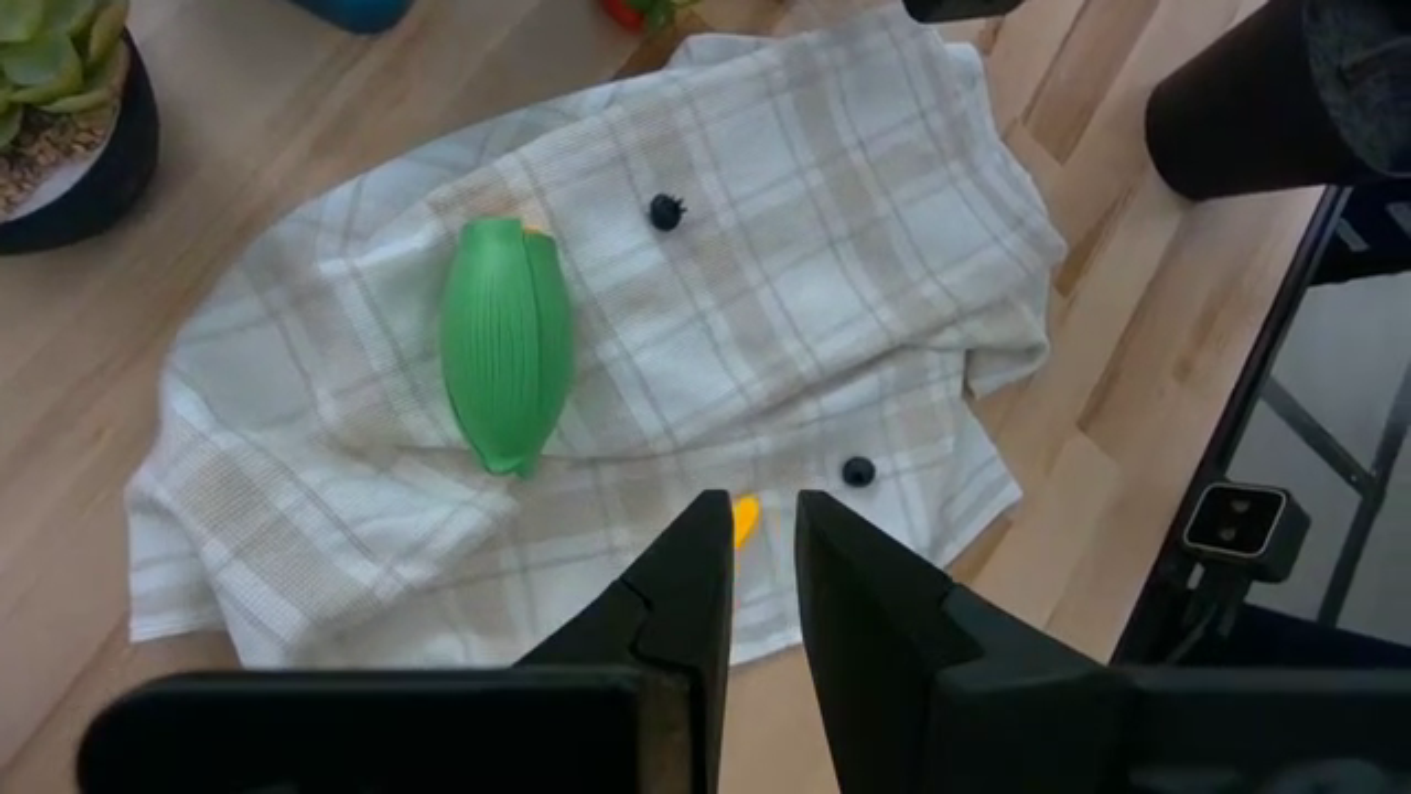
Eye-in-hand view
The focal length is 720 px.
What's the minimum gripper opening that fits around the green pod (inches)? Tell me briefly.
Answer: 1.7 inches or so.
Give an estimate of the overall length of the green pod. (Unit: inches) Tell me briefly.
Answer: Around 3.5 inches long.
